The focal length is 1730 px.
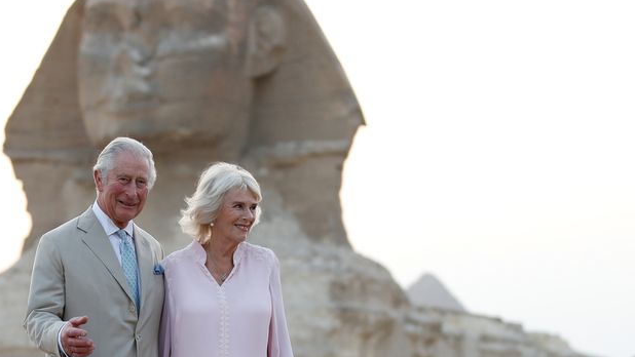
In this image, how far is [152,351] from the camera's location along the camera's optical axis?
6.43 m

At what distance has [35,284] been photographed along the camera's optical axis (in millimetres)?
6348

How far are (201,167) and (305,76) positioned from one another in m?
1.48

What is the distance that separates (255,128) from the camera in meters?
17.5

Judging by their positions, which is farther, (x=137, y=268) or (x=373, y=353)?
(x=373, y=353)

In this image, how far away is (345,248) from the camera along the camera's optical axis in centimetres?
1757

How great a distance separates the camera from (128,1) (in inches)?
662

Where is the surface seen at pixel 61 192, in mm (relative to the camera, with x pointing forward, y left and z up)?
(18262, 2705, -146)

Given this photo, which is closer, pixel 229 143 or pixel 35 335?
pixel 35 335

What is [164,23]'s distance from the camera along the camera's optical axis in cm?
1679

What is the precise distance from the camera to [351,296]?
57.0ft

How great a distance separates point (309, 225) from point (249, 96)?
1.43 meters

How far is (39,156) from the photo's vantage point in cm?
1843

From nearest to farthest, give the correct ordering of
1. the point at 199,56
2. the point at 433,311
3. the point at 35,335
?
the point at 35,335 → the point at 199,56 → the point at 433,311

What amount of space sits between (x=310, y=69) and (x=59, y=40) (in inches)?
106

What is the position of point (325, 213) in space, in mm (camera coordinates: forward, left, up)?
(17239, -77, -353)

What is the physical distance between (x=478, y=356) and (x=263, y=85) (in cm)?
636

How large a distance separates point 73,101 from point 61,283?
12.2m

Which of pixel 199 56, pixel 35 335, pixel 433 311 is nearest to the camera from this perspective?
pixel 35 335

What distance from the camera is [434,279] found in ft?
135

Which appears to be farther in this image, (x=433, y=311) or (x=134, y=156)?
(x=433, y=311)

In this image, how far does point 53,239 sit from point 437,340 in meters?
13.5

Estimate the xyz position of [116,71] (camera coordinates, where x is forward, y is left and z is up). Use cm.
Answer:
(1672, 194, 104)
